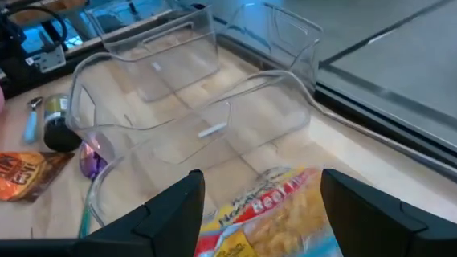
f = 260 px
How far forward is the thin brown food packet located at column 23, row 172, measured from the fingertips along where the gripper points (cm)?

20 cm

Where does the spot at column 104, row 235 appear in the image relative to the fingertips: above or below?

Below

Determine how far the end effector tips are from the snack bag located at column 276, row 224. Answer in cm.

7 cm

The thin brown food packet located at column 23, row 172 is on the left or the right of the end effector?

Left

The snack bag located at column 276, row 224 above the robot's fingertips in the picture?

No

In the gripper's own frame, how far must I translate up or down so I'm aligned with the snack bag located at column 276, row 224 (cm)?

5 cm down

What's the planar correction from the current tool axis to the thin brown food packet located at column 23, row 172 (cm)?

30 cm to the left, 10 cm down

